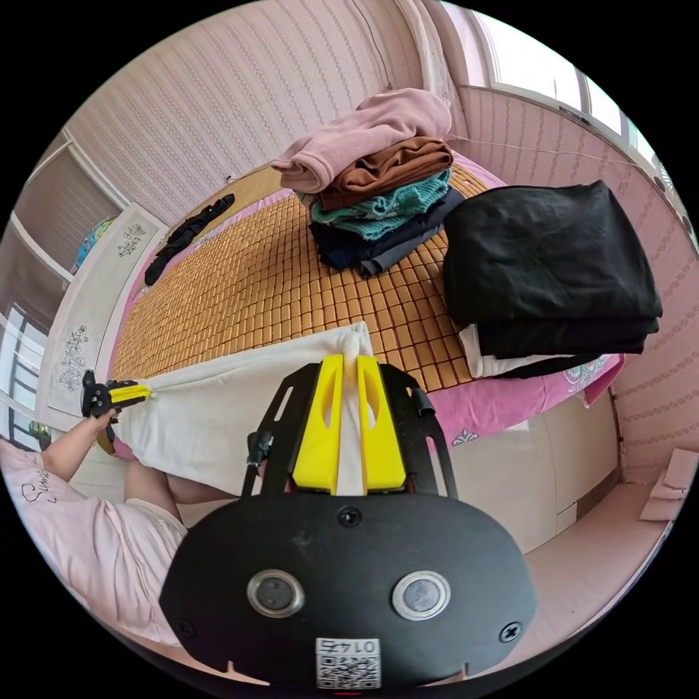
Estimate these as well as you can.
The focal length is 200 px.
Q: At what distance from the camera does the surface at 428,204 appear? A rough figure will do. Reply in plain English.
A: Estimated at 395 millimetres.
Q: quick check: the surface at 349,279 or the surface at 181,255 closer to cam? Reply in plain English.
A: Should be the surface at 349,279.
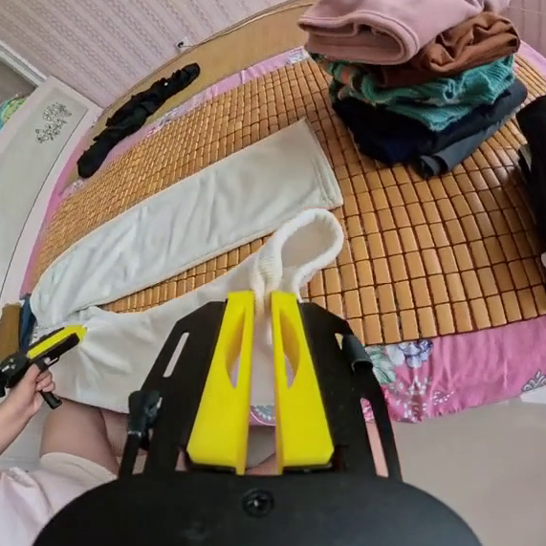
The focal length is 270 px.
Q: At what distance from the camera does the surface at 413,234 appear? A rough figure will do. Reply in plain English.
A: Estimated at 460 millimetres.
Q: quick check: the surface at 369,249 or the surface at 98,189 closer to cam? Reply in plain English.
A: Should be the surface at 369,249.
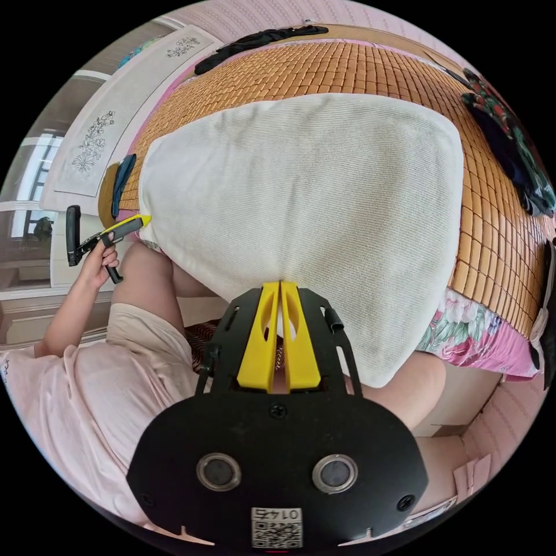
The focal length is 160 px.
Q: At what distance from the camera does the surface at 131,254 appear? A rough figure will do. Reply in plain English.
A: Estimated at 316 millimetres.
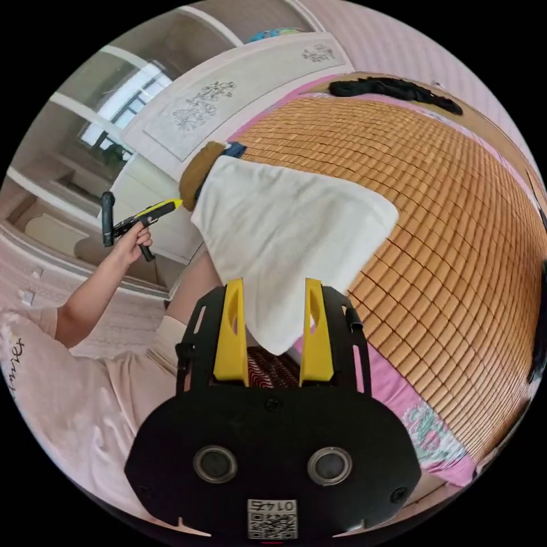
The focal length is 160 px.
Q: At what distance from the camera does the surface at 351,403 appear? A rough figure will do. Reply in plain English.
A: Estimated at 41 millimetres.
